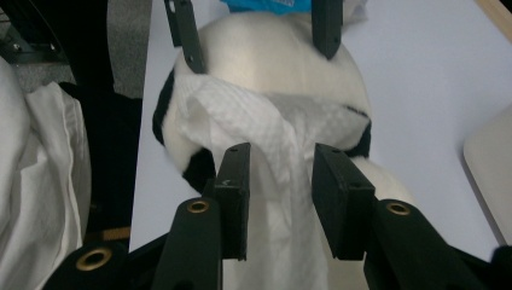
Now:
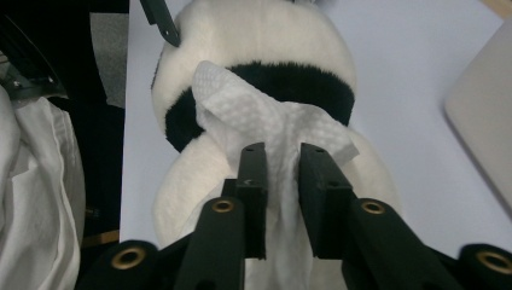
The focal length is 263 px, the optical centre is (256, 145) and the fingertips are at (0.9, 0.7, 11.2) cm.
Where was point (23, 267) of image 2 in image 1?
[26, 263]
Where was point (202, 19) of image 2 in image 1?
[237, 53]
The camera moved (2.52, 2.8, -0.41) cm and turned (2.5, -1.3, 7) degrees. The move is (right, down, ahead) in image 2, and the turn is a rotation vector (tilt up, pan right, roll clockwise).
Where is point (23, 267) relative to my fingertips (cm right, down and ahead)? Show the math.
In image 1: (26, 263)
Lens distortion: small
Without the rotation = (26, 263) rotated by (-2.5, 1.3, -7) degrees = (48, 302)
Parallax in y = 302 - 267 = 35 px
Pixels from centre = 302 - 145 = 157 px
Depth = (focal length × move down - pixels from centre × move ahead) / parallax = (263 × 2.8 - 157 × (-0.41)) / 35 = (736.4 - (-64.37)) / 35 = 800.77 / 35 = 22.9 cm
Right of the camera ≈ -20.4 cm
Down from the camera ≈ 10.8 cm
From the fingertips = (right, down, depth) - fingertips = (-20.4, 10.8, 22.9) - (0.9, 0.7, 11.2) = (-21.3, 10.1, 11.7) cm
If I closed now, would that point be between the fingertips? no
